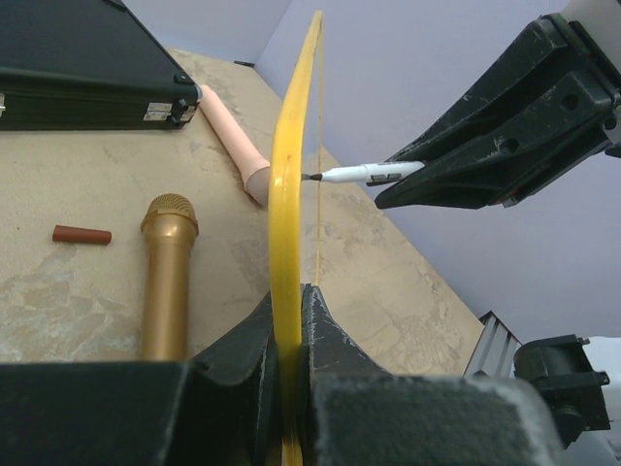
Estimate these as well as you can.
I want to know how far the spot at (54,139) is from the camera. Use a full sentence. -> Measured from the camera, the spot at (54,139) is 36.3 cm away.
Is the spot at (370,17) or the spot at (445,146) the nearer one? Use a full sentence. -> The spot at (370,17) and the spot at (445,146) differ in depth, and the closer of them is the spot at (445,146).
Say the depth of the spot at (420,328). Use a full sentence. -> The camera sees the spot at (420,328) at a depth of 53.0 cm.
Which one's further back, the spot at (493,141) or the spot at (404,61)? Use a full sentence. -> Between the spot at (493,141) and the spot at (404,61), the object deeper in the scene is the spot at (404,61).
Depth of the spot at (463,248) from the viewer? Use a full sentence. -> Looking through the camera, the spot at (463,248) is about 69.2 cm away.
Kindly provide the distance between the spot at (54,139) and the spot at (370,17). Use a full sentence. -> The estimated distance from the spot at (370,17) to the spot at (54,139) is 59.1 cm.
